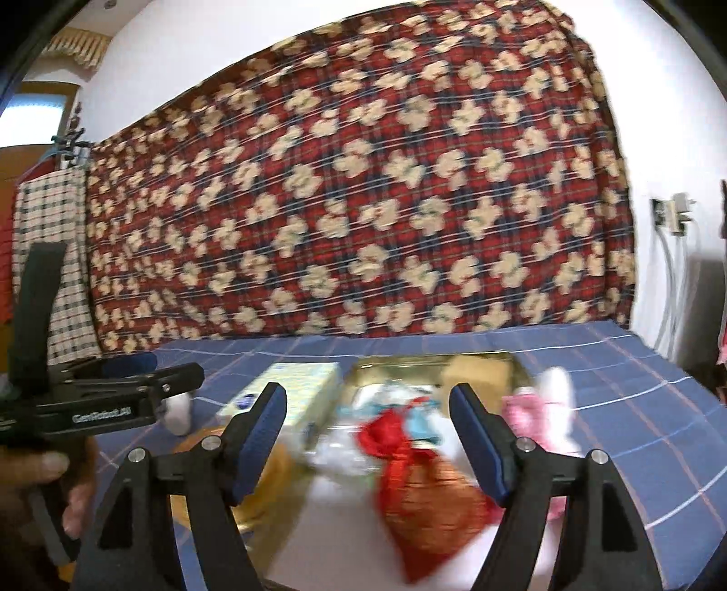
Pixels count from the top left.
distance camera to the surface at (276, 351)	54.1cm
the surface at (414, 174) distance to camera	47.3cm
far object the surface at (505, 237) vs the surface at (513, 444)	the surface at (505, 237)
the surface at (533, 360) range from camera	38.2cm
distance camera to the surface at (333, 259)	53.8cm
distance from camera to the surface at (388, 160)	46.8cm
